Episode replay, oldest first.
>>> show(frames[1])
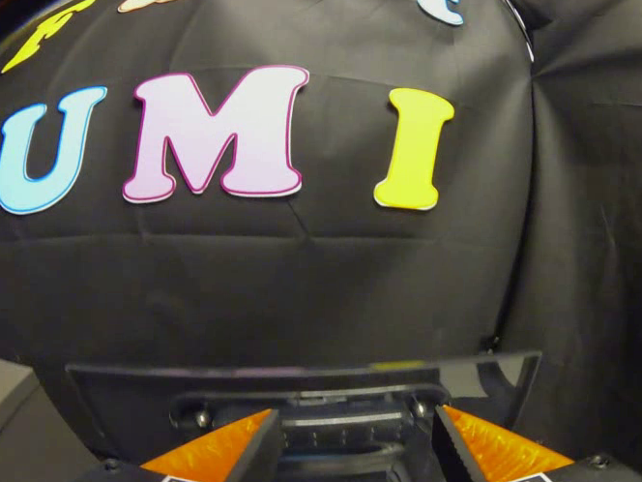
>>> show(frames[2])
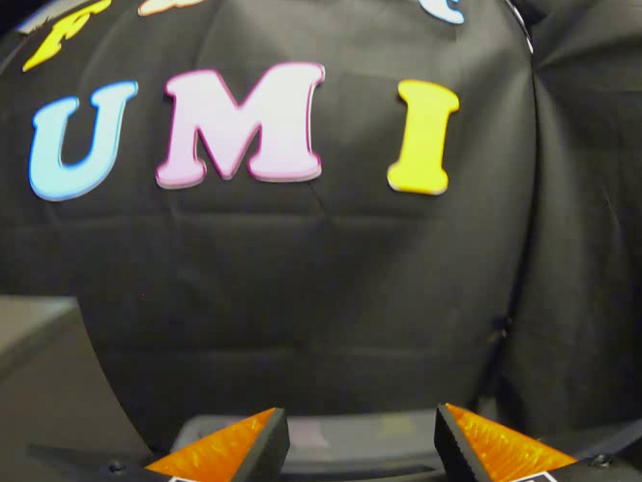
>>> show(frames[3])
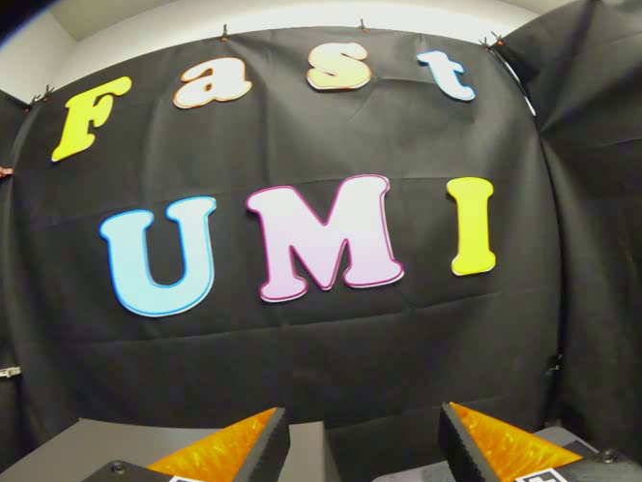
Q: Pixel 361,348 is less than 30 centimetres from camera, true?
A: no
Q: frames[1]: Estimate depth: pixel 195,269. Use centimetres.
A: Seen from the camera, pixel 195,269 lies at a depth of 58.3 centimetres.
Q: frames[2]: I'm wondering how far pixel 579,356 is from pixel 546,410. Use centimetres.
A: The actual distance between pixel 546,410 and pixel 579,356 is close to 18.8 centimetres.
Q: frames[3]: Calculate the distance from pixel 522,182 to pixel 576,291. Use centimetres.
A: The segment joining pixel 522,182 and pixel 576,291 has a length of 42.1 centimetres.
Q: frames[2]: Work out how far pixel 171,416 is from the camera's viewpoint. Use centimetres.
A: The camera's distance to pixel 171,416 comes out to 53.2 centimetres.
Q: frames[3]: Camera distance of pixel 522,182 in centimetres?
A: The camera's distance to pixel 522,182 comes out to 80.5 centimetres.
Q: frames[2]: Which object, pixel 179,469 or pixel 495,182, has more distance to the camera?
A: Of pixel 179,469 and pixel 495,182, the one farther from the camera is pixel 495,182.
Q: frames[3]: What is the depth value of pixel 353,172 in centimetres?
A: The camera is separated from pixel 353,172 by 77.8 centimetres.
